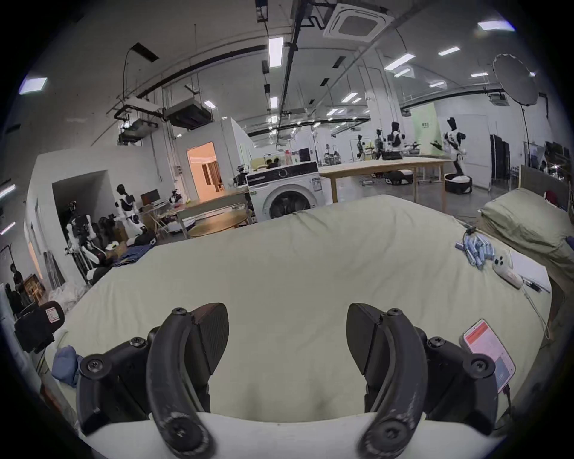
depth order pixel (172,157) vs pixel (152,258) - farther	pixel (172,157)
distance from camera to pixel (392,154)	1.70 m
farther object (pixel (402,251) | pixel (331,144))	pixel (331,144)
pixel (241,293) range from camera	0.42 m
